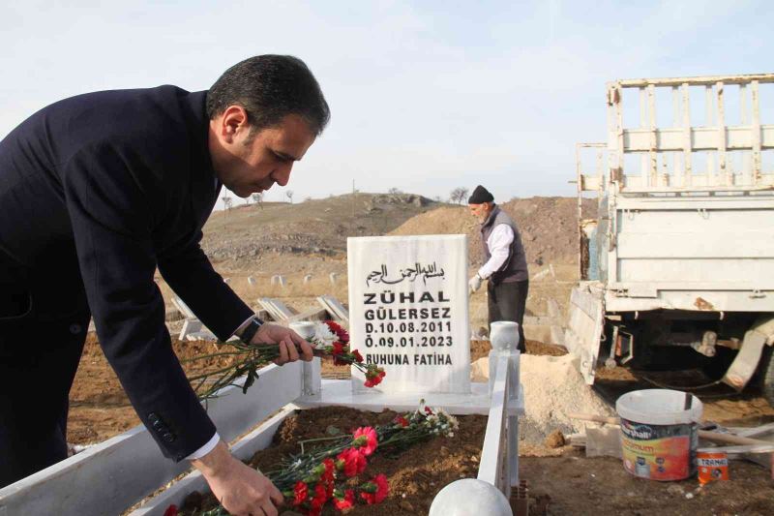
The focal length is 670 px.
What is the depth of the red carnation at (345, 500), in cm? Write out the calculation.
Edges: (343, 488), (343, 513)
Physical size ≈ 7.0 cm
Size in the image = 513 - 488 = 25 px
Depth = focal length * physical size / size in the image = 670 * 7.0 / 25 = 187.6 cm
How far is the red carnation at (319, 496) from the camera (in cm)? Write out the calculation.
Edges: (322, 484), (315, 512)
Physical size ≈ 8.4 cm
Size in the image = sqrt((322 - 315)^2 + (512 - 484)^2) = 29 px
Depth = focal length * physical size / size in the image = 670 * 8.4 / 29 = 194.1 cm
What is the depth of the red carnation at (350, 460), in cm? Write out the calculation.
Edges: (336, 462), (367, 462)
Physical size ≈ 9.6 cm
Size in the image = 367 - 336 = 31 px
Depth = focal length * physical size / size in the image = 670 * 9.6 / 31 = 207.5 cm
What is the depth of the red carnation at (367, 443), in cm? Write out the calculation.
Edges: (367, 426), (367, 456)
Physical size ≈ 10.2 cm
Size in the image = 456 - 426 = 30 px
Depth = focal length * physical size / size in the image = 670 * 10.2 / 30 = 227.8 cm
